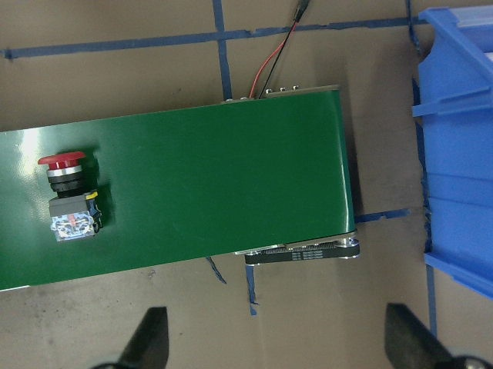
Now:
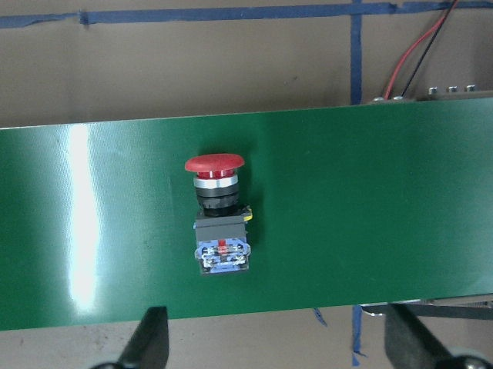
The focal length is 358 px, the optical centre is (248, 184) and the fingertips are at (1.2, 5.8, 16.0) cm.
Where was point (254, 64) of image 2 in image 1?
[146, 81]
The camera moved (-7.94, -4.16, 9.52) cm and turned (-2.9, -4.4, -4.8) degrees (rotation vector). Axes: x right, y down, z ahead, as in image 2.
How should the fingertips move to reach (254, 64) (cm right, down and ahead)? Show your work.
Same point in image 1: (146, 81)
Lens distortion: small
Without the rotation = (146, 81) rotated by (2.9, 4.4, 4.8) degrees = (183, 56)
Parallax in x = 183 - 254 = -71 px
Pixels from centre = 183 - 248 = -65 px
Depth = (focal length * move right - pixels from centre * move ahead) / parallax = (358 * (-7.94) - (-65) * 9.52) / (-71) = (-2842.52 - (-618.8)) / (-71) = -2223.72 / (-71) = 31.3 cm
Right of the camera = (x - centre x) * depth / focal length = (254 - 248) * 31.3 / 358 = 0.5 cm
Down from the camera = (y - centre y) * depth / focal length = (64 - 184) * 31.3 / 358 = -10.5 cm
Offset = (right, down, depth) - fingertips = (0.5, -10.5, 31.3) - (1.2, 5.8, 16.0) = (-0.7, -16.3, 15.3) cm
Is that point where the fingertips would close? no
